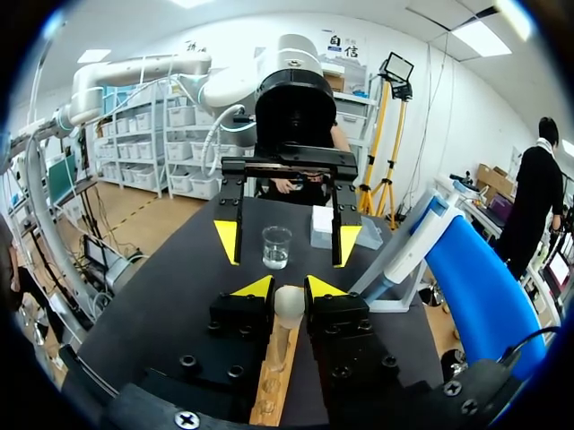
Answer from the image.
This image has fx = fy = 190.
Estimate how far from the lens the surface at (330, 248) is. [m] Somewhere near 0.509 metres.
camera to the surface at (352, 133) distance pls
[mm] Roughly 1599 millimetres.
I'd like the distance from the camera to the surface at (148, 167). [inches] The depth is 87.5 inches.
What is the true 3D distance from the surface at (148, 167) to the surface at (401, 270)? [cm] approx 314.2 centimetres
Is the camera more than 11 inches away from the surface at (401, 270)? no
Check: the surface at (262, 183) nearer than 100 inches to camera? yes
